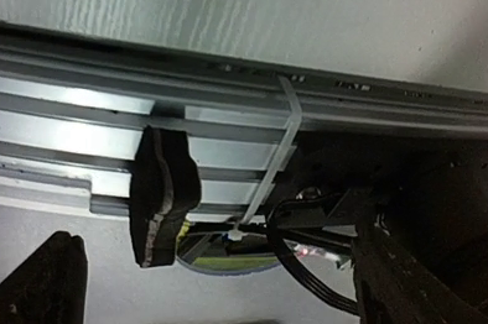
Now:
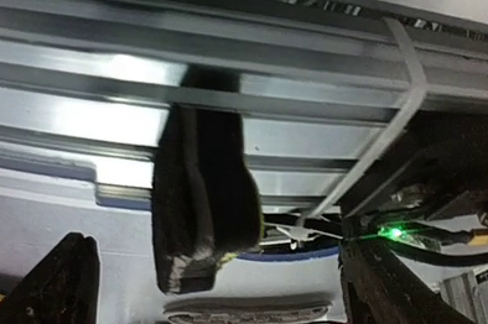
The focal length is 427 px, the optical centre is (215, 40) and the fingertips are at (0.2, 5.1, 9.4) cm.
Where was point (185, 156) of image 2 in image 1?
[155, 150]
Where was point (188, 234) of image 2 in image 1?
[159, 192]
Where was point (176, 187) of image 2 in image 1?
[150, 171]
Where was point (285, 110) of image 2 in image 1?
[213, 131]
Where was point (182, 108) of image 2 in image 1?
[152, 127]
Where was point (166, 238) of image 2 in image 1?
[146, 201]
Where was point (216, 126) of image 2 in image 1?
[171, 138]
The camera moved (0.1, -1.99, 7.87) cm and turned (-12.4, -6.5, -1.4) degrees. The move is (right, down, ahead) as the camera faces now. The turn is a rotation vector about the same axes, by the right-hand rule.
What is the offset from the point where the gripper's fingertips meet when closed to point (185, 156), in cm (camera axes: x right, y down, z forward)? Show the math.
Match in image 1: (155, 150)
Lens distortion: small
With the camera's turn undone = (155, 150) rotated by (12.4, 6.5, 1.4) degrees = (204, 54)
Parallax in y = 54 − 156 = -102 px
Pixels from centre = 54 − 40 = 14 px
Depth = (focal length × move down − pixels from centre × move ahead) ÷ parallax = (427 × (-1.99) − 14 × 7.87) ÷ (-102) = (-849.73 − 110.18) ÷ (-102) = -959.91 ÷ (-102) = 9.4 cm
Right of the camera = (x − centre x) × depth ÷ focal length = (185 − 215) × 9.4 ÷ 427 = -0.7 cm
Down from the camera = (y − centre y) × depth ÷ focal length = (156 − 40) × 9.4 ÷ 427 = 2.6 cm
Offset = (right, down, depth) − fingertips = (-0.7, 2.6, 9.4) − (0.2, 5.1, 9.4) = (-0.9, -2.5, 0.0) cm
Is that point where the fingertips would close? no
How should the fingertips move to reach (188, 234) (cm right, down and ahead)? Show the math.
Match in image 1: (159, 192)
Lens distortion: noticeable, but triangulation still works here
With the camera's turn undone = (159, 192) rotated by (12.4, 6.5, 1.4) degrees = (207, 92)
Parallax in y = 92 − 234 = -142 px
Pixels from centre = 92 − 40 = 52 px
Depth = (focal length × move down − pixels from centre × move ahead) ÷ parallax = (427 × (-1.99) − 52 × 7.87) ÷ (-142) = (-849.73 − 409.24) ÷ (-142) = -1258.97 ÷ (-142) = 8.9 cm
Right of the camera ≈ -0.6 cm
Down from the camera ≈ 4.3 cm
Offset = (right, down, depth) − fingertips = (-0.6, 4.3, 8.9) − (0.2, 5.1, 9.4) = (-0.8, -0.8, -0.5) cm
Is that point where the fingertips would close? yes
